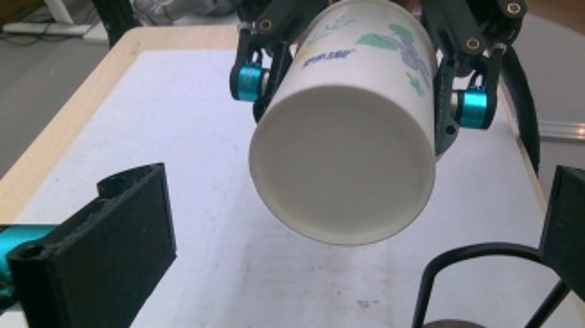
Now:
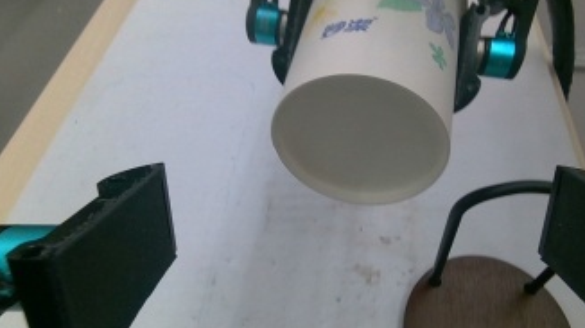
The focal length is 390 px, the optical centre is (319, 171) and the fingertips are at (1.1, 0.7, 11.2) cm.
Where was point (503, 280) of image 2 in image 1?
out of view
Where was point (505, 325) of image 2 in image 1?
out of view
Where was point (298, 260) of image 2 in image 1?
[275, 325]
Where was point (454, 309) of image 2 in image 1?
out of view
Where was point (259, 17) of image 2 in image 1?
[242, 74]
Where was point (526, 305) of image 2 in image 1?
out of view
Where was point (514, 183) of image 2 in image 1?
[488, 244]
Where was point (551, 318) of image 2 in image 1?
out of view
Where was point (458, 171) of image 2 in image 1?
[433, 231]
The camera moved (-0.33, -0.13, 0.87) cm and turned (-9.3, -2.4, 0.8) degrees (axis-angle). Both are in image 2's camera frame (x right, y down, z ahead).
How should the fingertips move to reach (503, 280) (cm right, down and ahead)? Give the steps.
Same point in image 1: out of view, so can't triangulate
Depth by eye ≈ 26.8 cm
Right of the camera = (x - centre x) × depth / focal length = (503 - 319) × 26.8 / 390 = 12.6 cm
Down from the camera = (y - centre y) × depth / focal length = (280 - 171) × 26.8 / 390 = 7.5 cm
From the fingertips = (right, down, depth) - fingertips = (12.6, 7.5, 26.8) - (1.1, 0.7, 11.2) = (11.5, 6.8, 15.6) cm
Between the fingers? no
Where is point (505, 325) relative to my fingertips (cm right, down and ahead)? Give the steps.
Same point in image 1: out of view, so can't triangulate
Depth by eye ≈ 25.2 cm
Right of the camera = (x - centre x) × depth / focal length = (505 - 319) × 25.2 / 390 = 12.0 cm
Down from the camera = (y - centre y) × depth / focal length = (325 - 171) × 25.2 / 390 = 10.0 cm
From the fingertips = (right, down, depth) - fingertips = (12.0, 10.0, 25.2) - (1.1, 0.7, 11.2) = (10.9, 9.3, 14.0) cm
Between the fingers? no
